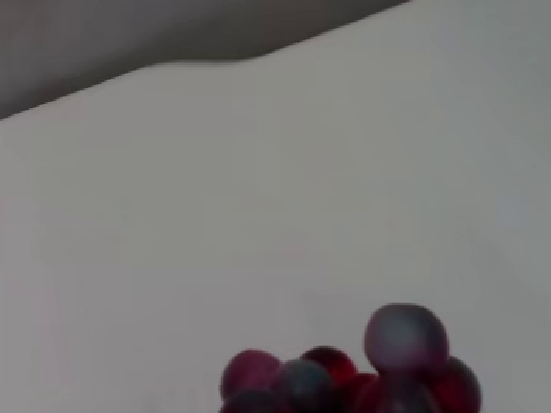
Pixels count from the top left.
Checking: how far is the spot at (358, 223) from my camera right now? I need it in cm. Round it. around 38 centimeters
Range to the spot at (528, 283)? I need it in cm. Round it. around 36 centimeters
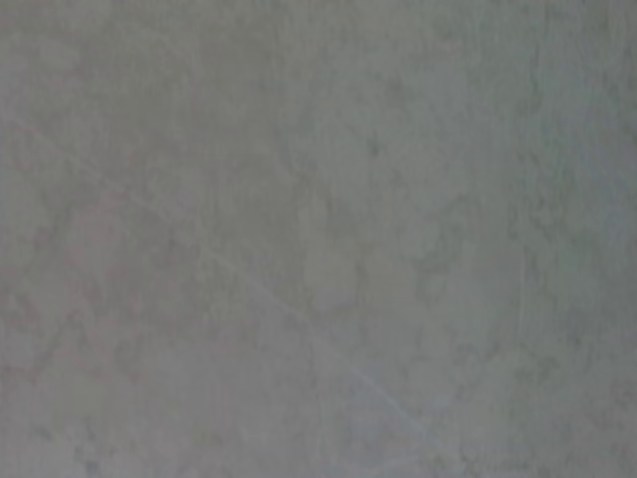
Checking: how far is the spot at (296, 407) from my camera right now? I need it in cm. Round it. around 42 centimeters
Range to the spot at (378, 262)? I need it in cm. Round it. around 42 centimeters
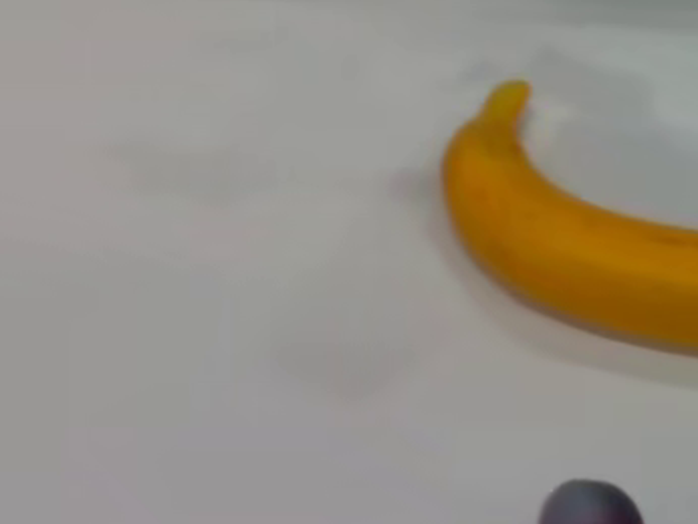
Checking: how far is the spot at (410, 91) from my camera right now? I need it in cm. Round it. around 50 centimeters
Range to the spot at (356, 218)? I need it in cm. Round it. around 46 centimeters
